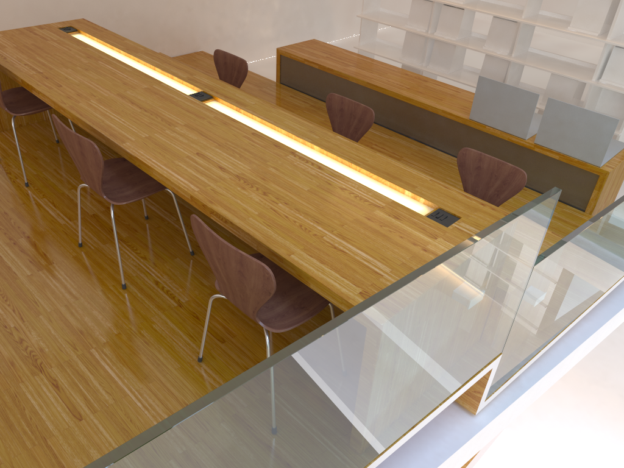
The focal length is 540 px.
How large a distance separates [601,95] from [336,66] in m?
2.32

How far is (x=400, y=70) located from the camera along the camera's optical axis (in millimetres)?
4867

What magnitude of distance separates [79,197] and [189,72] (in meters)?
0.94

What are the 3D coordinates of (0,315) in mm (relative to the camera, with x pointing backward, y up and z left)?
(-2216, -336, 1278)

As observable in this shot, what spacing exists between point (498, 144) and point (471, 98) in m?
0.63

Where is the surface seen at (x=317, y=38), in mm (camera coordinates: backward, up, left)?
(-7344, 2654, -79)

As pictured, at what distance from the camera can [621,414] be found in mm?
5160

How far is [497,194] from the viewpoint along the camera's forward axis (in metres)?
2.79

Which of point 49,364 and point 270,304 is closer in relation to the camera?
point 270,304

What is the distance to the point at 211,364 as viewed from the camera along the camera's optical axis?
6.77ft

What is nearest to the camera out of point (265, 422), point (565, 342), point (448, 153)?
point (265, 422)

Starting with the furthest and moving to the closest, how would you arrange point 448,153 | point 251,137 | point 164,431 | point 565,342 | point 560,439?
1. point 560,439
2. point 448,153
3. point 565,342
4. point 251,137
5. point 164,431

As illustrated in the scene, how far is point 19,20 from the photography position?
465cm

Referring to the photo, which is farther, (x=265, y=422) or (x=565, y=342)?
(x=565, y=342)

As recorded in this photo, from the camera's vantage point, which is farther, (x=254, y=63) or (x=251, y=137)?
(x=254, y=63)

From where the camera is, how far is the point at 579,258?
229 cm

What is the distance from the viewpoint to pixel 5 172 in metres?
3.14

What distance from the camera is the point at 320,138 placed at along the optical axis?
91.8 inches

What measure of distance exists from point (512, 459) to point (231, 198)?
259 inches

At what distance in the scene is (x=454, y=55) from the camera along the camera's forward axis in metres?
5.29

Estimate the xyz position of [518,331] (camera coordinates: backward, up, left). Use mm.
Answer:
(-2195, -395, -840)

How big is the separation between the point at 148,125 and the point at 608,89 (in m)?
4.04

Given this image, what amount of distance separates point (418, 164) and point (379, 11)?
2.62 metres
